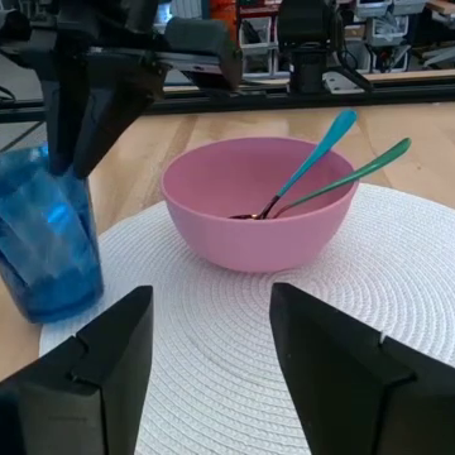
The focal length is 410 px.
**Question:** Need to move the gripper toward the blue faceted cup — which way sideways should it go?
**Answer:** Left.

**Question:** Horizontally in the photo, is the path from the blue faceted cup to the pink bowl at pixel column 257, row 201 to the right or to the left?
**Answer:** Right.

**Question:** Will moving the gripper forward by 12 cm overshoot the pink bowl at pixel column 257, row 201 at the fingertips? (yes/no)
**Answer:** No.

